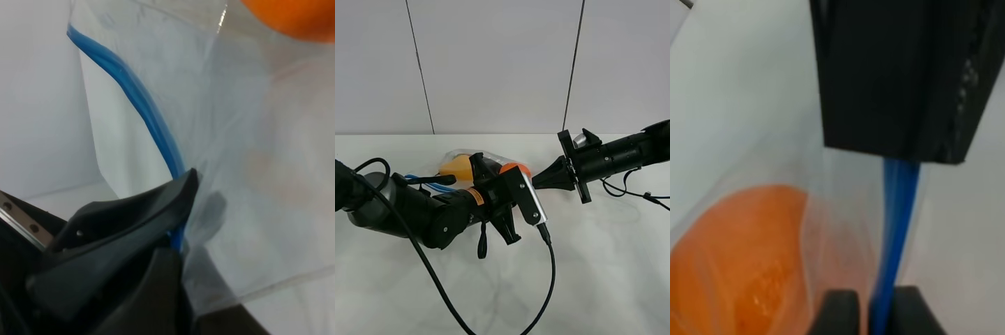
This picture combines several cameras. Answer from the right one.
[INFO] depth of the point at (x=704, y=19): 45.0 cm.
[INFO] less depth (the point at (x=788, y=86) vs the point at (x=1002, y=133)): The point at (x=1002, y=133).
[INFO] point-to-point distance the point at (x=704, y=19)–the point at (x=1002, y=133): 26.5 cm.
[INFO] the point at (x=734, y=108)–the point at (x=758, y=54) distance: 3.7 cm.
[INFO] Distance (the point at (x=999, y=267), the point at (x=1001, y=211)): 2.2 cm.
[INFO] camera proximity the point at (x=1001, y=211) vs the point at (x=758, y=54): The point at (x=1001, y=211).
